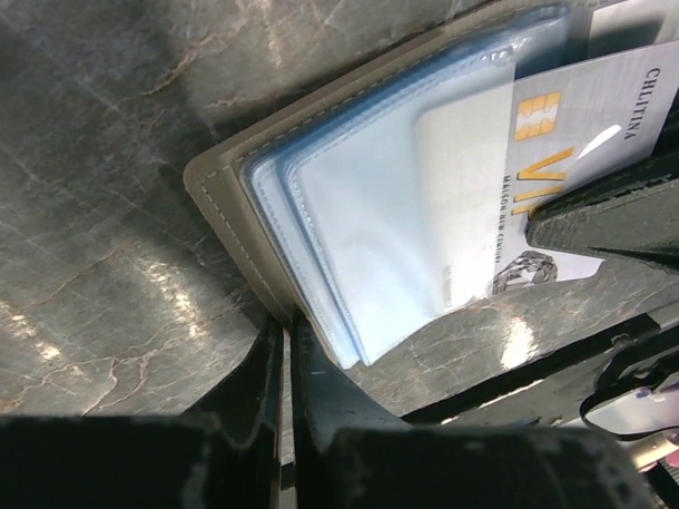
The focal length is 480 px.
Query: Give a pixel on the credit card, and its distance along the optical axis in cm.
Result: (593, 110), 10.6 cm
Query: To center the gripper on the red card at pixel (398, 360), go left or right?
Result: not in the image
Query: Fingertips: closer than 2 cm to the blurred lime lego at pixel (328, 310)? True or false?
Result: blurred lime lego not found
